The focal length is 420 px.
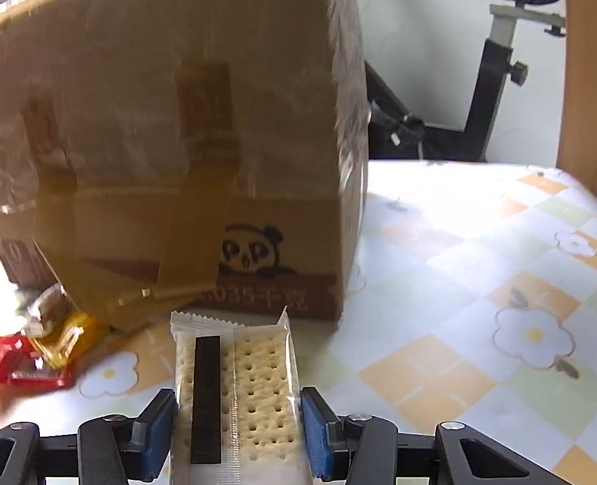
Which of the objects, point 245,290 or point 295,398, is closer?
point 295,398

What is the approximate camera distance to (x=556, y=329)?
23.2 centimetres

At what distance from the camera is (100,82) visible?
20.0 cm

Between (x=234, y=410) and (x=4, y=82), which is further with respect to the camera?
(x=4, y=82)

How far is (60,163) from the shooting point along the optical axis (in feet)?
0.75

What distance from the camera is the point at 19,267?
0.976 feet

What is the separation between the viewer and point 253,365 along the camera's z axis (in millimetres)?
131

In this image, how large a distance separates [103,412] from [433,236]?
0.27 meters

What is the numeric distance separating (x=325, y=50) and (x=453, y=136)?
88.8 cm

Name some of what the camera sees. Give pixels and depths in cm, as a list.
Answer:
- yellow wrapper (76,340): 23.3 cm
- red wrapper (13,363): 22.2 cm
- cardboard box (155,130): 20.9 cm
- exercise bike (497,44): 77.7 cm

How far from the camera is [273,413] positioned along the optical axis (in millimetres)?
114

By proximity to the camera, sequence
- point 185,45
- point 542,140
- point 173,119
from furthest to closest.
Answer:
point 542,140 → point 173,119 → point 185,45

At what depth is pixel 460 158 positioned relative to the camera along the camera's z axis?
982mm

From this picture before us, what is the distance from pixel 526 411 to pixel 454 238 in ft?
0.57

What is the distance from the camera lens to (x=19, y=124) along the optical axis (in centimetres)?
22.1

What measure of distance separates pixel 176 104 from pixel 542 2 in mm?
862

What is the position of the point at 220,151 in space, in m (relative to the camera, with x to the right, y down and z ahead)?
(-0.038, -0.047, 0.209)

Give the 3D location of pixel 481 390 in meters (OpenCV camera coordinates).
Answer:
(0.099, 0.073, 0.200)
